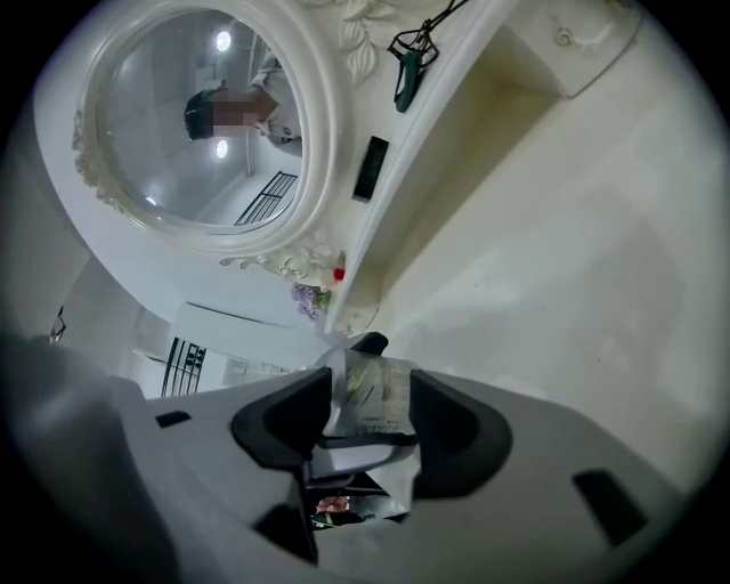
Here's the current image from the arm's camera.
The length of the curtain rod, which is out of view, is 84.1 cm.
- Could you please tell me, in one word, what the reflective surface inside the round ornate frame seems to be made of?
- Glass
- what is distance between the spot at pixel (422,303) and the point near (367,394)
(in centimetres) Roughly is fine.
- Approximately 14 cm
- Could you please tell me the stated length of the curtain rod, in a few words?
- It is 84.1 cm.
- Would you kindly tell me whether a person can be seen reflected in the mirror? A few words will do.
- Yes, a person is reflected.
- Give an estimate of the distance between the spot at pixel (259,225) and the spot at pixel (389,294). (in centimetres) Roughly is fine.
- Approximately 32 cm
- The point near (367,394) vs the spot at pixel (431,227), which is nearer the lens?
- The point near (367,394)
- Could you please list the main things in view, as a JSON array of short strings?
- ["round mirror with ornate white frame", "person's reflection", "white shelf or ledge", "small black rectangular object", "dark green object with black cords", "purple flowers", "small red object", "gripper with black fingertips", "clear plastic-looking item"]
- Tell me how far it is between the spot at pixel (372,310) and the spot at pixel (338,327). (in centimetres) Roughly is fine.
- Approximately 11 cm
